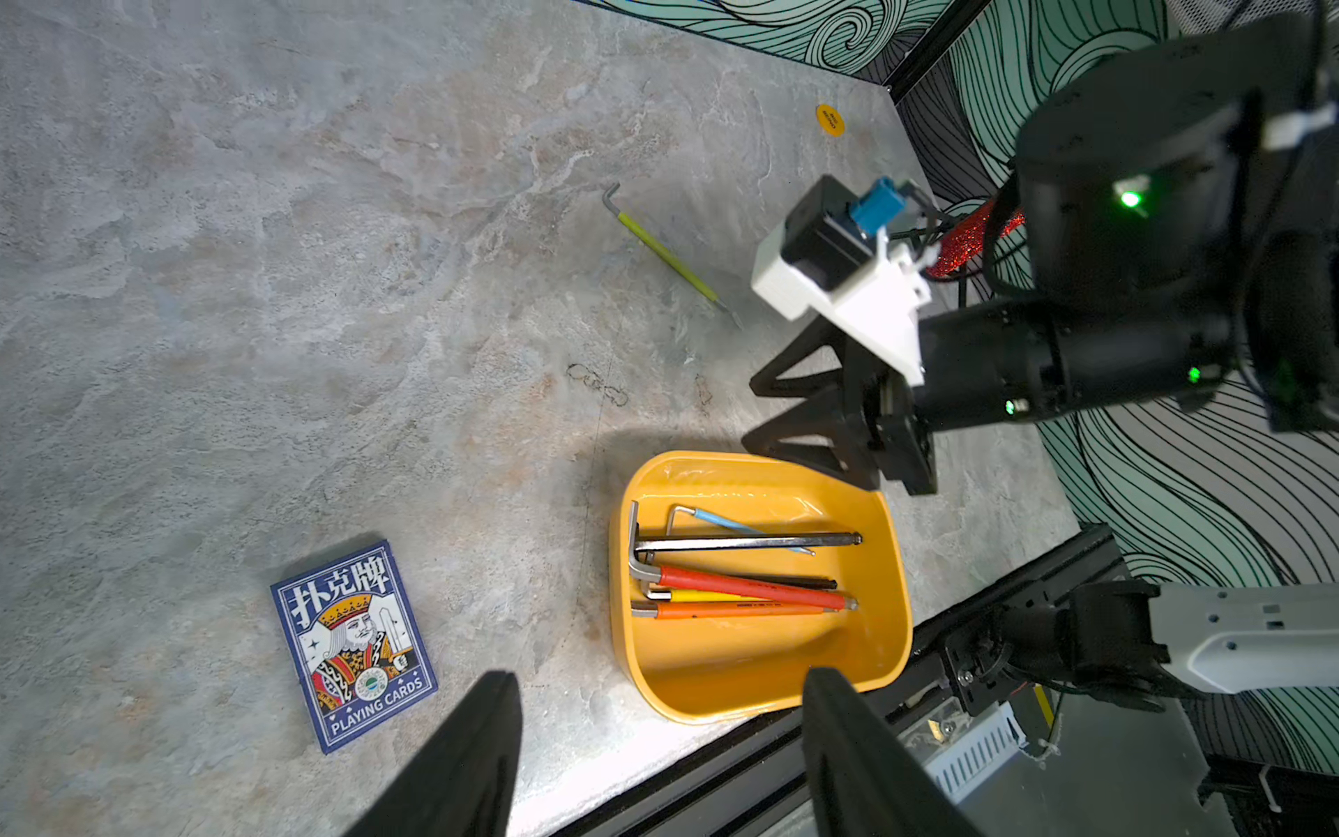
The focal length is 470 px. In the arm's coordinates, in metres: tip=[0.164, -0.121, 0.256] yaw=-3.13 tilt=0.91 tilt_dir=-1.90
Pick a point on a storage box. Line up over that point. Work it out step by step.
Storage box: pixel (759, 674)
Going straight down, the gripper lands at: (508, 641)
Error right in the image ~ 0.185 m
Error up in the image ~ -0.024 m
Image right, in the arm's axes = (cos(yaw), sin(yaw)) = (cos(-3.13), sin(-3.13)) = (-1.000, -0.012)
Image up, in the arm's axes = (-sin(yaw), cos(yaw)) = (0.012, -1.000)
Move = error right * image right + error up * image up = 0.185 * (-1.000, -0.012) + (-0.024) * (0.012, -1.000) = (-0.185, 0.022) m
Goal = tip + move = (0.164, -0.121) + (-0.185, 0.022) = (-0.021, -0.099) m
Length of the move = sqrt((-0.185)**2 + 0.022**2) = 0.186 m
Lined up before moving (within 0.02 m)? 0.186 >= 0.02, so no
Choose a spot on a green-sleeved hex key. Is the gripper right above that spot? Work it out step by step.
Green-sleeved hex key: pixel (666, 254)
Going straight down, the gripper lands at: (508, 641)
Error right in the image ~ 0.113 m
Error up in the image ~ 0.331 m
Image right, in the arm's axes = (cos(yaw), sin(yaw)) = (cos(-3.13), sin(-3.13)) = (-1.000, -0.012)
Image up, in the arm's axes = (-sin(yaw), cos(yaw)) = (0.012, -1.000)
Move = error right * image right + error up * image up = 0.113 * (-1.000, -0.012) + 0.331 * (0.012, -1.000) = (-0.109, -0.332) m
Goal = tip + move = (0.164, -0.121) + (-0.109, -0.332) = (0.055, -0.453) m
Length of the move = sqrt((-0.109)**2 + (-0.332)**2) = 0.349 m
Lined up (within 0.02 m)? 0.349 >= 0.02, so no
